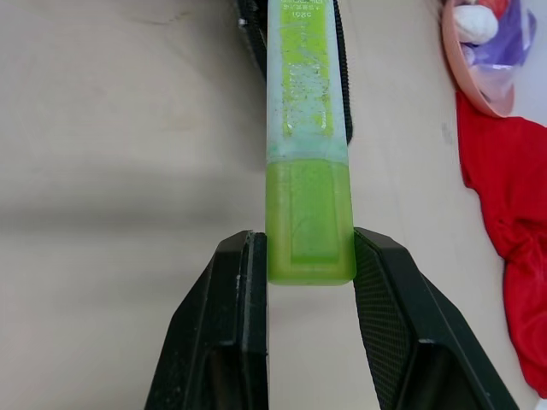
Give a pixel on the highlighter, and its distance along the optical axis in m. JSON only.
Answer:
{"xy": [307, 155], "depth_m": 0.099}

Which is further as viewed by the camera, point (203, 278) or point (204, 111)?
point (204, 111)

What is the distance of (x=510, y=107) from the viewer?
1.694ft

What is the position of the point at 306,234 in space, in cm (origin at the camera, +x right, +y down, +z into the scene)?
(1.0, 0.8, 9.1)

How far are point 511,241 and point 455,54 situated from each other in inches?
10.89

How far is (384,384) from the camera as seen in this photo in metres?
0.069

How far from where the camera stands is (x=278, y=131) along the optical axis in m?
0.102

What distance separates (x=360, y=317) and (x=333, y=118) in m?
0.058

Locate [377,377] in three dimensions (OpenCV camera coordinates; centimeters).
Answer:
(2.3, 3.7, 7.3)

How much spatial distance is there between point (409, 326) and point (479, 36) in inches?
21.88

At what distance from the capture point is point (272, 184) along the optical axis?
0.323 ft

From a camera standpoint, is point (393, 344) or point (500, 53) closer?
point (393, 344)

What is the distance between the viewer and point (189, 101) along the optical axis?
8.33 inches

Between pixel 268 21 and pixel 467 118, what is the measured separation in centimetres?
45.9

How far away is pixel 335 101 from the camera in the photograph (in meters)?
0.106

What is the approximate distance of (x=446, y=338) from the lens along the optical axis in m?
0.059

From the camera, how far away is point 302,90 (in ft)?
0.347

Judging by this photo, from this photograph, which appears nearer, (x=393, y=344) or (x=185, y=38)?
(x=393, y=344)
